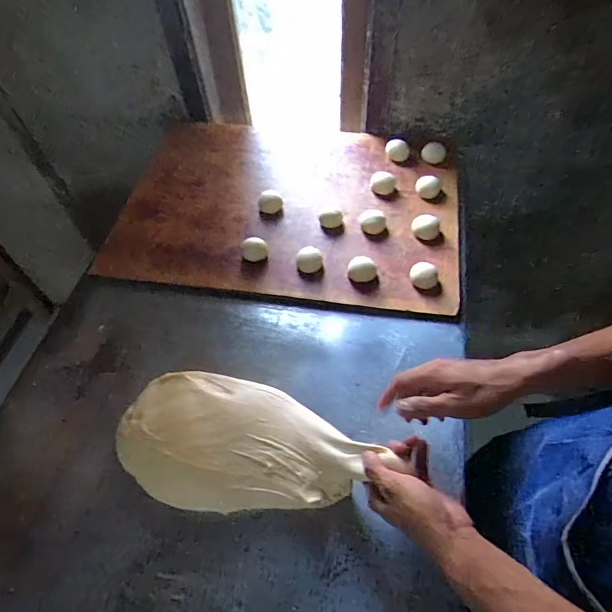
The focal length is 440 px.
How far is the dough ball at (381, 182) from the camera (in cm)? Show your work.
Edge pixels: (369, 183), (396, 183)
Physical span: about 4.8 cm
Apparent span = 396 - 369 = 27 px
Depth = focal length * physical span / apparent span = 440 * 4.8 / 27 = 78.2 cm
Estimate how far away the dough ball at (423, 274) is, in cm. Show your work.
Edge pixels: (408, 276), (438, 275)
Physical span: about 4.5 cm
Apparent span = sqrt((438 - 408)^2 + (276 - 275)^2) = 30 px
Depth = focal length * physical span / apparent span = 440 * 4.5 / 30 = 66.0 cm
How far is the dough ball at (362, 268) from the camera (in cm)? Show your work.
Edge pixels: (346, 271), (377, 271)
Physical span: about 4.8 cm
Apparent span = 377 - 346 = 31 px
Depth = focal length * physical span / apparent span = 440 * 4.8 / 31 = 68.1 cm
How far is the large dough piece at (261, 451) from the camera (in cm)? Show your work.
Edge pixels: (120, 463), (405, 463)
Physical span: about 34.4 cm
Apparent span = 405 - 120 = 285 px
Depth = focal length * physical span / apparent span = 440 * 34.4 / 285 = 53.1 cm
